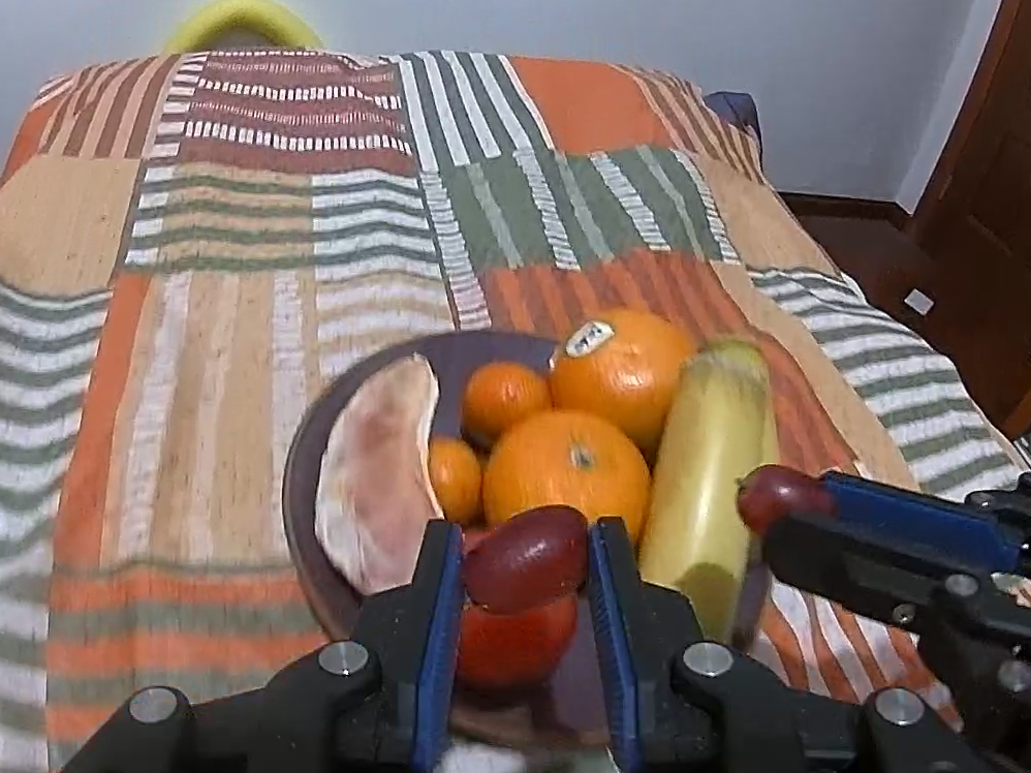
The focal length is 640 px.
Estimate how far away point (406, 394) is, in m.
0.228
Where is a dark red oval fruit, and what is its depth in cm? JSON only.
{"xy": [530, 561], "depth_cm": 11.6}
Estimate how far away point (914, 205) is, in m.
1.927
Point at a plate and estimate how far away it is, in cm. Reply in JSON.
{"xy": [559, 711], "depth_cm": 18.2}
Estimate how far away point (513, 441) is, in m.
0.221
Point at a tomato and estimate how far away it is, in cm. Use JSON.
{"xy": [513, 650], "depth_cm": 17.2}
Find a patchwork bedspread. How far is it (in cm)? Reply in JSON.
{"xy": [20, 515], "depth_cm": 19.2}
